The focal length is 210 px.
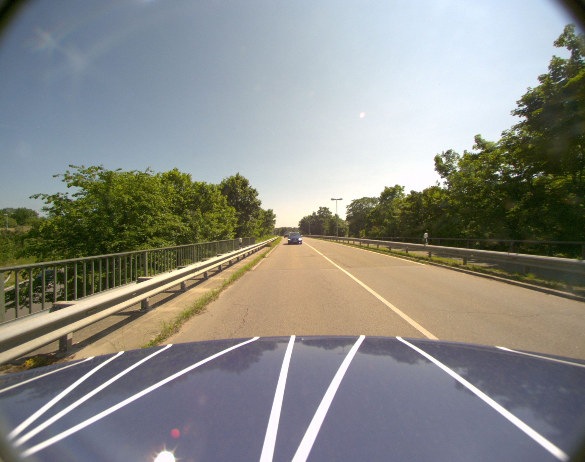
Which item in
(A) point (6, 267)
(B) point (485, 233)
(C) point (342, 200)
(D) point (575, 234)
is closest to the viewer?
(D) point (575, 234)

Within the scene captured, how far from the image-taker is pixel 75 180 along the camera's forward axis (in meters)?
8.48

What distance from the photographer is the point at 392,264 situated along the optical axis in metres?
10.4

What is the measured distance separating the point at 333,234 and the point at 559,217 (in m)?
43.8

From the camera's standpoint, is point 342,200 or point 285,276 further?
point 342,200

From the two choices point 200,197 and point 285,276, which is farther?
point 200,197

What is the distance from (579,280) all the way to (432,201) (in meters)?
16.4

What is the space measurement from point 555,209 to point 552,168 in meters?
1.80

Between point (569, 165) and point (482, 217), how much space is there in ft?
12.8

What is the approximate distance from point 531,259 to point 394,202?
16875mm

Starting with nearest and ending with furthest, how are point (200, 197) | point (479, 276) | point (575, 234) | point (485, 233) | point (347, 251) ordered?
point (479, 276) < point (575, 234) < point (485, 233) < point (200, 197) < point (347, 251)

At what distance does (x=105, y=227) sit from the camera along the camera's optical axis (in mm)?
10569

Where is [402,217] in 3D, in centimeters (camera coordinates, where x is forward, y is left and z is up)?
(2004, -1060, 154)

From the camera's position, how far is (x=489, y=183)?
11776mm

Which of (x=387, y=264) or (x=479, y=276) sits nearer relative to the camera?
(x=479, y=276)

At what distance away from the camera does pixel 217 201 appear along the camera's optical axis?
15664 millimetres

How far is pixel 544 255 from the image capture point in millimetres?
9597

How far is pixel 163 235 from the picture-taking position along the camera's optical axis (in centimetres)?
1259

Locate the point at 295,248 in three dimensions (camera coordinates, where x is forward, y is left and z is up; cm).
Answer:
(2035, -13, -148)

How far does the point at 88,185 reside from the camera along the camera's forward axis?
8.89m

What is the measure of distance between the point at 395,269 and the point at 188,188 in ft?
50.3

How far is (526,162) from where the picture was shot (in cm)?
1069

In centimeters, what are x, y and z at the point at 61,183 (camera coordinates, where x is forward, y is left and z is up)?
(908, 1026, 221)
